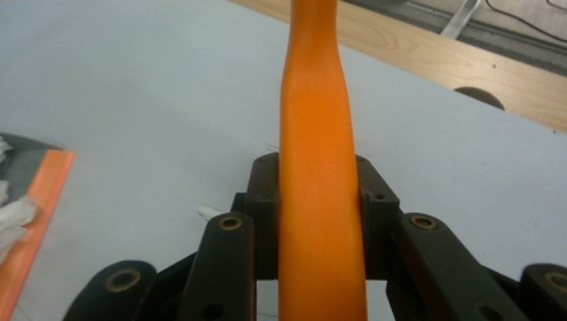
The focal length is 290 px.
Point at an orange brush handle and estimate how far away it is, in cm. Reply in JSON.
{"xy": [321, 254], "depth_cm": 7.5}
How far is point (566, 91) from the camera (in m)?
0.276
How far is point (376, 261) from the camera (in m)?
0.079
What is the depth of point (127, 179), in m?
0.205
